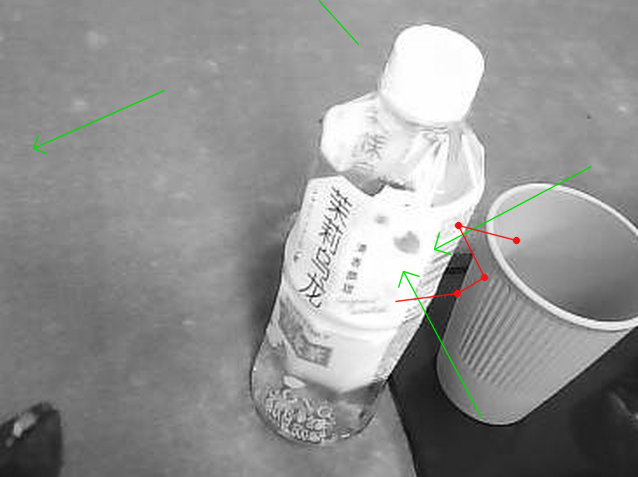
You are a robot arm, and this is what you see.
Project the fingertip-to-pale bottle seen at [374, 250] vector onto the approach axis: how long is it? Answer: roughly 15.3 cm
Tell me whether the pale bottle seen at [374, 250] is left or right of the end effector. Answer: right
